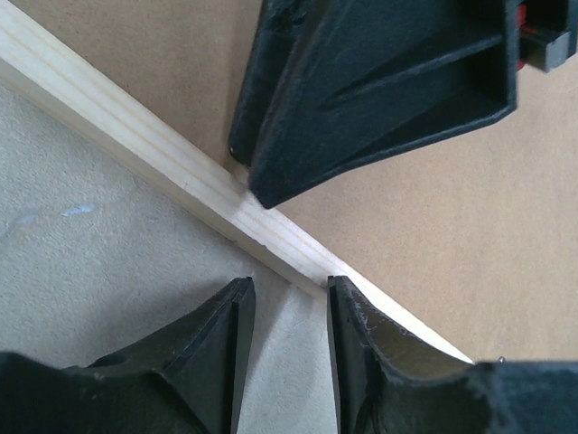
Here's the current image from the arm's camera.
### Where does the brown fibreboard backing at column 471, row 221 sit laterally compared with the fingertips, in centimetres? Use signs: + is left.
-10.2

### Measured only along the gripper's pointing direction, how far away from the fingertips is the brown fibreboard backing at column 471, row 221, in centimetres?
7.1

